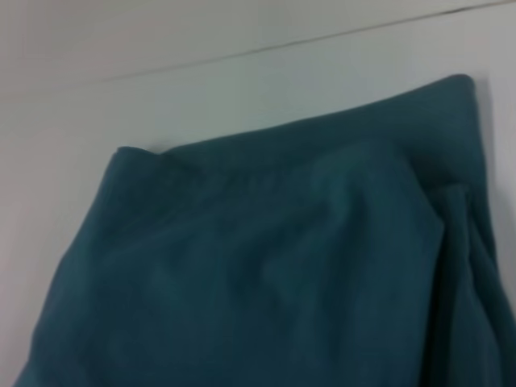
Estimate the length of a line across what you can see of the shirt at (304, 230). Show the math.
Actual size ≈ 24.1 cm
Edges: (79, 230), (492, 230)
Size in pixels = 492 - 79 = 413 px
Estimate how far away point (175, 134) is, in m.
0.39
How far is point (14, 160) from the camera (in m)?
0.49
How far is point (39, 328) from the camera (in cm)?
27.5
